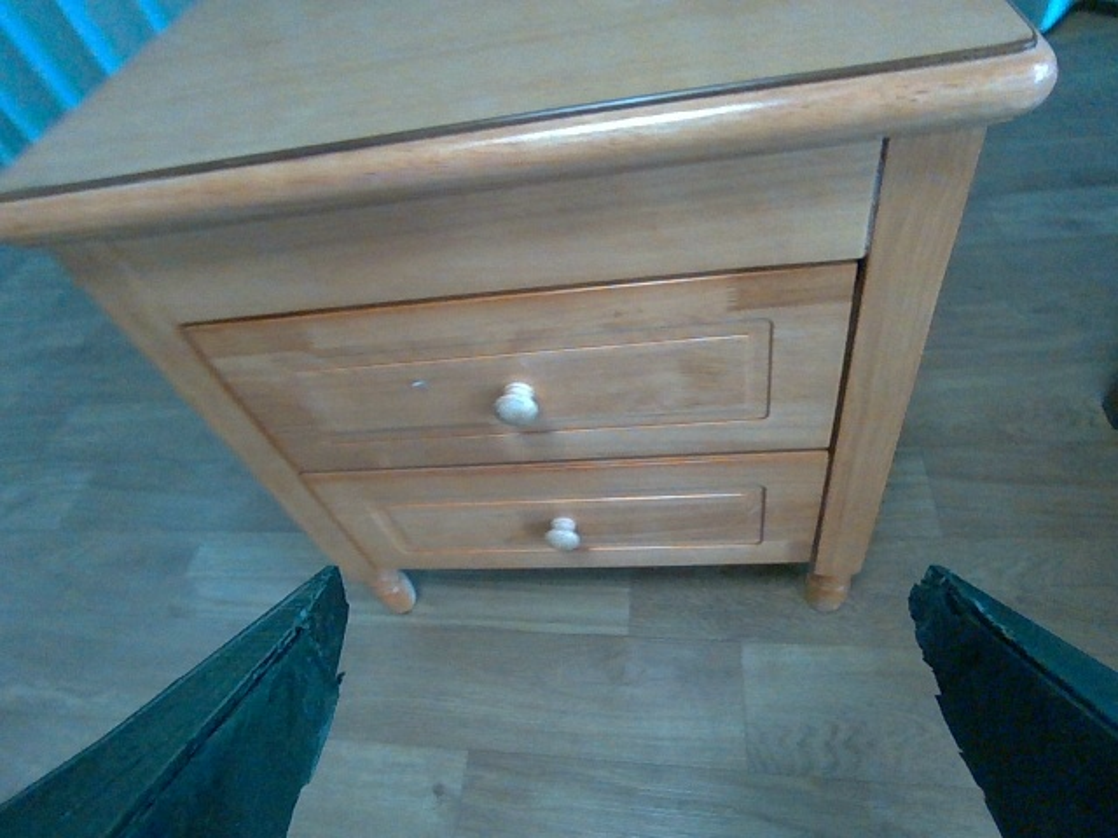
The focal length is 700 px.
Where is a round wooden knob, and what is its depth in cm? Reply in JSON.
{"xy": [517, 409], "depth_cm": 40.2}
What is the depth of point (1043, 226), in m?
0.889
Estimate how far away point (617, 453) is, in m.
0.456
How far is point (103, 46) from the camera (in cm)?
136.5
